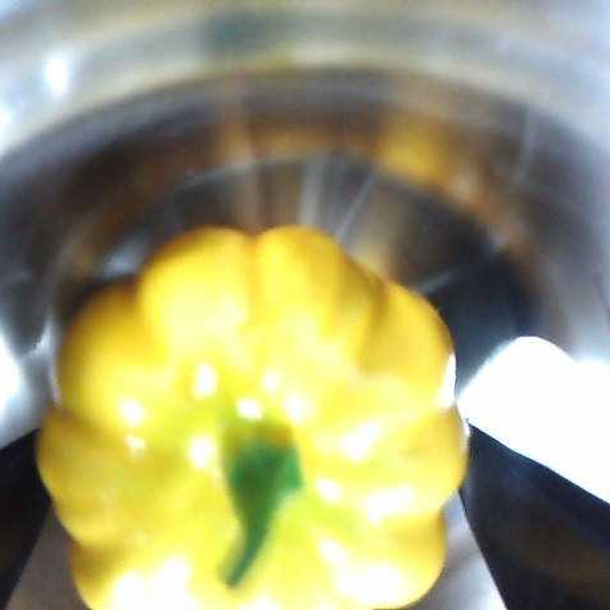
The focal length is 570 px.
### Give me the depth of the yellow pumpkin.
85 millimetres

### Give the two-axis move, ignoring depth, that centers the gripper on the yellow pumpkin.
left by 1 millimetre; up by 30 millimetres

